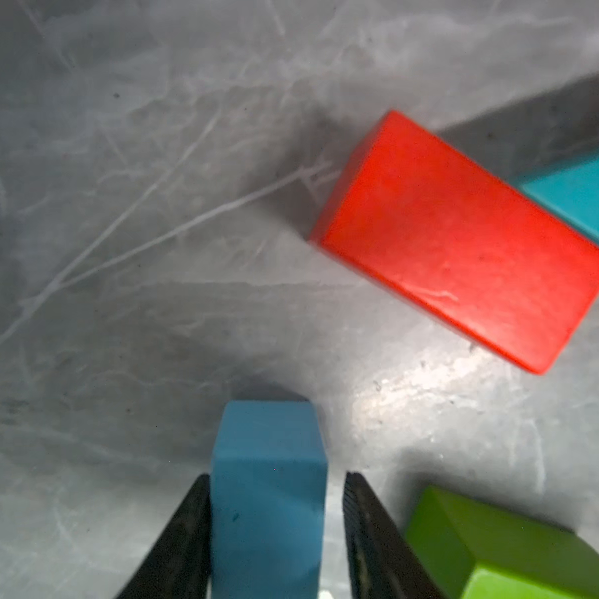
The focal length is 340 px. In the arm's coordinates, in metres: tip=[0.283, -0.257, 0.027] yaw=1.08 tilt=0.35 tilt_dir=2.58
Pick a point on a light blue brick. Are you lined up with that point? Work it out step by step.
Light blue brick: at (267, 492)
Where the gripper would land: (291, 489)
Offset right in the picture ≈ -0.006 m
Offset up in the picture ≈ 0.011 m
Picture right, in the arm's axes = (cos(yaw), sin(yaw)) = (cos(1.08), sin(1.08)) = (0.471, 0.882)
Picture up, in the arm's axes = (-sin(yaw), cos(yaw)) = (-0.882, 0.471)
Move = offset right · picture right + offset up · picture up = -0.006 · (0.471, 0.882) + 0.011 · (-0.882, 0.471) = (-0.013, 0.000) m
Goal = tip + move = (0.283, -0.257) + (-0.013, 0.000) = (0.270, -0.257) m
Distance to move = √((-0.013)² + 0.000²) = 0.013 m
Lined up (within 0.02 m)? 0.013 < 0.02, so yes
